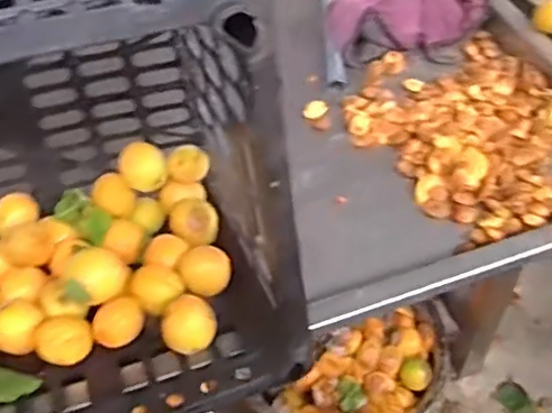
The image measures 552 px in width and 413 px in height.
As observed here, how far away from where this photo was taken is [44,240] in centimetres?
62.0

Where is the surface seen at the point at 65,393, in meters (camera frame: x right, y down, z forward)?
(-0.181, 0.162, 0.578)

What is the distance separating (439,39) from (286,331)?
57.7 cm

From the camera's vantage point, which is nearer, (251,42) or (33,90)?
(251,42)

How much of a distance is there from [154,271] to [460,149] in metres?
0.400

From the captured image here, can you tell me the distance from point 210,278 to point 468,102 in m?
0.435

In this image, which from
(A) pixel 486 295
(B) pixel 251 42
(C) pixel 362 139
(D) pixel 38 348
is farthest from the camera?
(A) pixel 486 295

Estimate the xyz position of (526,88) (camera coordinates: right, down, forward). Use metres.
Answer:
(0.336, -0.159, 0.873)

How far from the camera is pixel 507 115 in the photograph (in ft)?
2.788

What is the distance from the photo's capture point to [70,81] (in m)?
0.631

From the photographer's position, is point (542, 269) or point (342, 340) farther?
point (542, 269)

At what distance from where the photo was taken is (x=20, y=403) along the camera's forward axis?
566mm

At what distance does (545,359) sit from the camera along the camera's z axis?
1.038m

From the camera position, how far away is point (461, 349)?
97.0cm

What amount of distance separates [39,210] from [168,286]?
6.89 inches

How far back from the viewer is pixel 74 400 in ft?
1.893

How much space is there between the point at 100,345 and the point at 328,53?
520mm

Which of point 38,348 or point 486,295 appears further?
point 486,295

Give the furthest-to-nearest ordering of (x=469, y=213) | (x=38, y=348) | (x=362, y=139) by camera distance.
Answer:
(x=362, y=139) → (x=469, y=213) → (x=38, y=348)

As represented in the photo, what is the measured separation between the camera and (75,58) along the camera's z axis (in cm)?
62.2

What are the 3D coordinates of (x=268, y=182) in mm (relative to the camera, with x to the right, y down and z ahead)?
(-5, -16, 446)

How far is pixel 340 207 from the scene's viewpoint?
778mm

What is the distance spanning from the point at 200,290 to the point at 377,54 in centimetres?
49.5
